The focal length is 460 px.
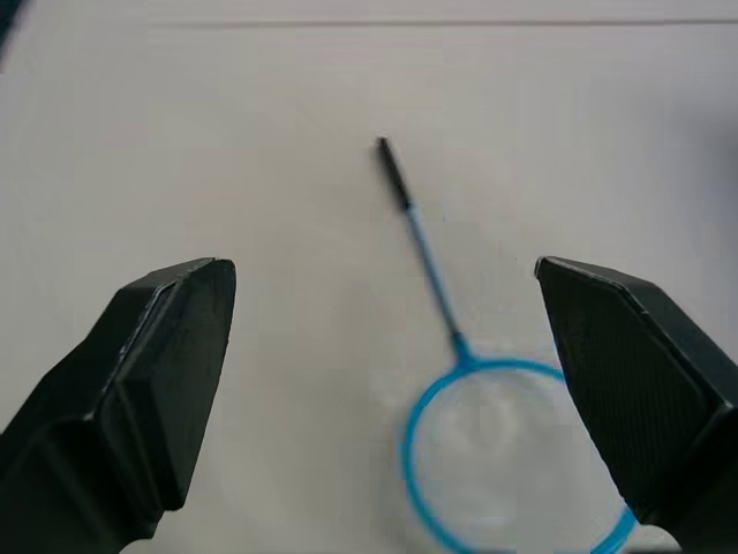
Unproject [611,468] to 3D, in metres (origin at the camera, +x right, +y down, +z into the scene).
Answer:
(0.041, 0.032, 0.073)

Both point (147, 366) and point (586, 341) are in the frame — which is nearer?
point (147, 366)

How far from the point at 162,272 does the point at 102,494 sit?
0.112 feet

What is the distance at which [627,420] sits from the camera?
7.0 centimetres

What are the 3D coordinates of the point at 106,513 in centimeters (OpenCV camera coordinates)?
(-3.5, 3.2, 6.0)

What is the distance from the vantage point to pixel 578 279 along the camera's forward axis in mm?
83

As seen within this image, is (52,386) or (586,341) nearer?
(52,386)

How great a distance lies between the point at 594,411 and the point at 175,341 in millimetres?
71

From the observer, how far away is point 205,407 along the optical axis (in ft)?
0.257

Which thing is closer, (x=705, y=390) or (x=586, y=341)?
(x=705, y=390)

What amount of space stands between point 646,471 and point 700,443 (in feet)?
0.038

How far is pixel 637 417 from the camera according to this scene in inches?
2.66

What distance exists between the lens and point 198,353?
75 mm

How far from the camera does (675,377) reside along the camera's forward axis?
2.37 inches

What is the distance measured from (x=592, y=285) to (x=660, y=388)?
21 mm

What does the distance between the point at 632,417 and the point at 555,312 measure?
29mm

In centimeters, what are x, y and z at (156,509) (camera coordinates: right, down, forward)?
(-3.1, 3.5, 6.6)

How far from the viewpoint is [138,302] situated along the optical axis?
67 millimetres

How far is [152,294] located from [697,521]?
0.272 feet

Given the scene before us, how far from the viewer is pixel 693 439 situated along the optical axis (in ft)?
0.190

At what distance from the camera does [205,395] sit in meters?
0.078
